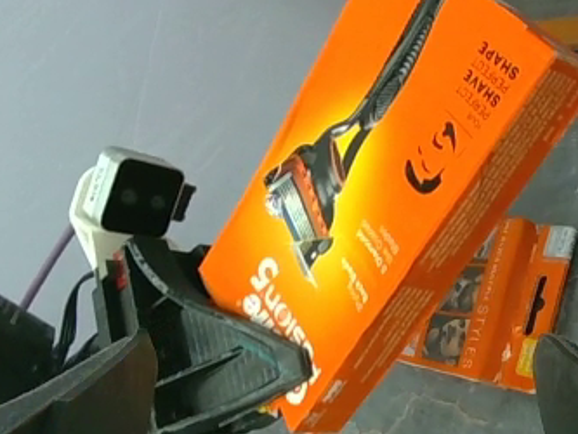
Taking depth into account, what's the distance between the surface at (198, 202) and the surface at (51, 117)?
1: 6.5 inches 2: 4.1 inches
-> 1
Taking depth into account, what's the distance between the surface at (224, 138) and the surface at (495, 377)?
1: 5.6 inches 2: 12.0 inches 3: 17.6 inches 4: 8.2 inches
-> 3
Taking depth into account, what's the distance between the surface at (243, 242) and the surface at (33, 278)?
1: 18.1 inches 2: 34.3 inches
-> 1
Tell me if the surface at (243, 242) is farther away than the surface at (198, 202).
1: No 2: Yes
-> 1
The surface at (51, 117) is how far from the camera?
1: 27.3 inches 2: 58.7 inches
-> 1
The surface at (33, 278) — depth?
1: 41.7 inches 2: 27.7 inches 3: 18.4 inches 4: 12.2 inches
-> 2
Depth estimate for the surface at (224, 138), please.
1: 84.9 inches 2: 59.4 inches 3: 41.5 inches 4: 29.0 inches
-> 4
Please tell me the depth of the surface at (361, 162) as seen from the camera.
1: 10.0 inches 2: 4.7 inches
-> 1
